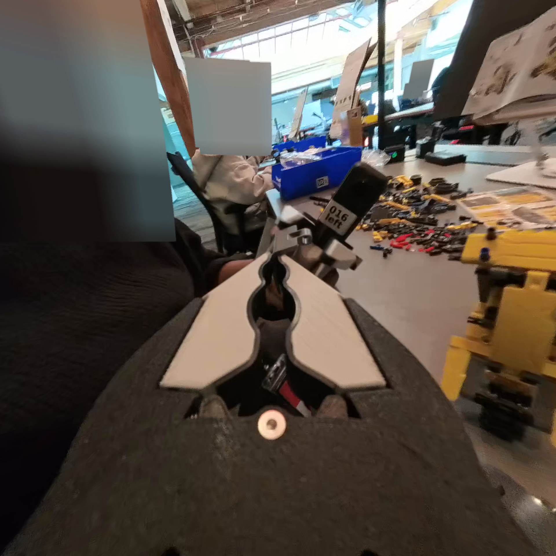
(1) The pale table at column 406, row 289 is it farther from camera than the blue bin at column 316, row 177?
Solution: no
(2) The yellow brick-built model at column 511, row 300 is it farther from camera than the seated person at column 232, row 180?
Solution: no
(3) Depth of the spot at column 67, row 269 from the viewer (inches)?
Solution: 7.0
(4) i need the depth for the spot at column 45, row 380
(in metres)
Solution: 0.137
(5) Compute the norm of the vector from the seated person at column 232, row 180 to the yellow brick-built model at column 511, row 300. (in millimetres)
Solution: 1215
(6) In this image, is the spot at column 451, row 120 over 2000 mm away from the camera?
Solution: yes
